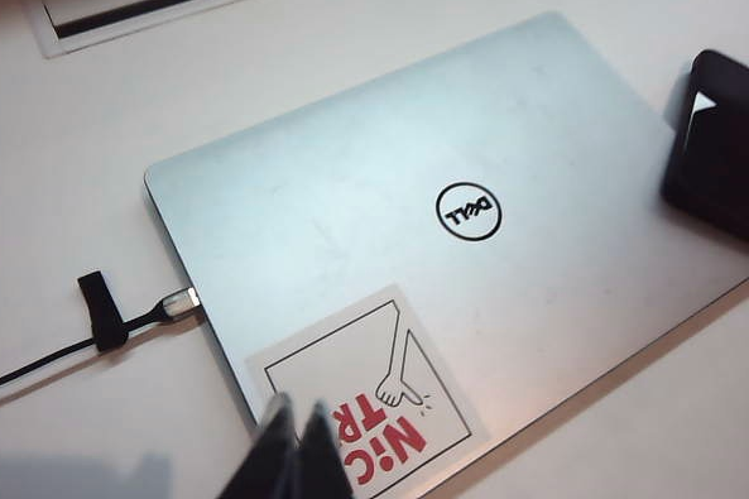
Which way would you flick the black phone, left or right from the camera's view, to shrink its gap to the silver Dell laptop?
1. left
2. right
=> 1.
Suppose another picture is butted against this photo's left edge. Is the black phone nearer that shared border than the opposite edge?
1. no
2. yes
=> 1.
